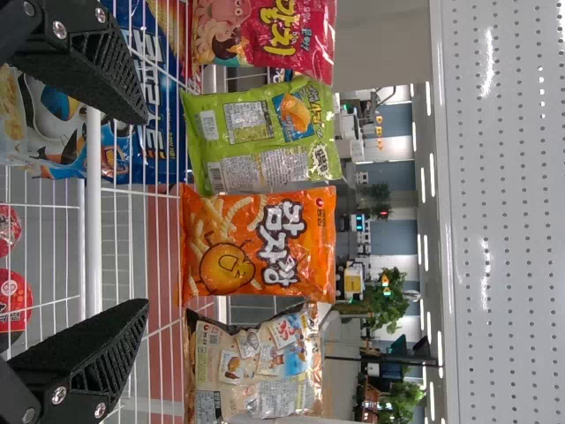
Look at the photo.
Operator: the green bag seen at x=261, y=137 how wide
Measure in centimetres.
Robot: 14.1 cm
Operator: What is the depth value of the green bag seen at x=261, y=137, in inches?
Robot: 19.8 in
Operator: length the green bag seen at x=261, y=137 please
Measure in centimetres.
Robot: 21.8 cm
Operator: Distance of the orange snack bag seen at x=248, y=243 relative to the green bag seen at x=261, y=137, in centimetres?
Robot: 15.4 cm
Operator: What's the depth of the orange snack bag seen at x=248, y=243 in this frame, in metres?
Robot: 0.467 m
